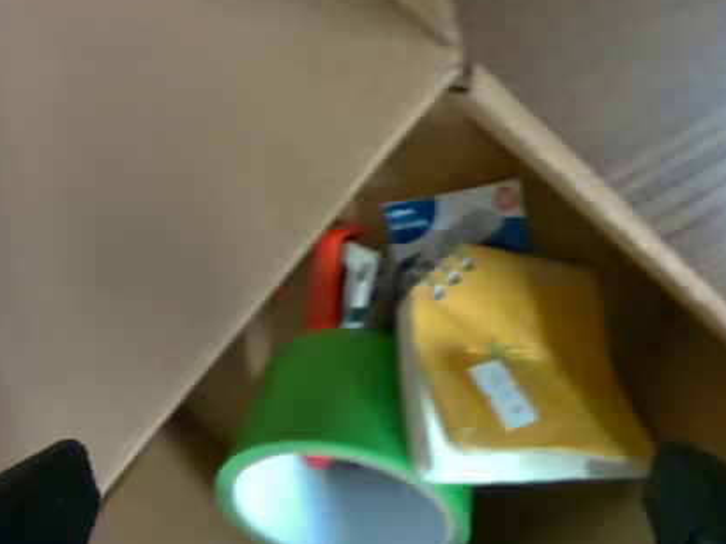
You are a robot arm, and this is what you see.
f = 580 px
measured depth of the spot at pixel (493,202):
0.218 m.
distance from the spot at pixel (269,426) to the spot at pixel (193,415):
0.089 m.
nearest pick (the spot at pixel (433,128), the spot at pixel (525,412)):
The spot at pixel (525,412).
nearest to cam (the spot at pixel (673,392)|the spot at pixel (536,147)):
The spot at pixel (536,147).
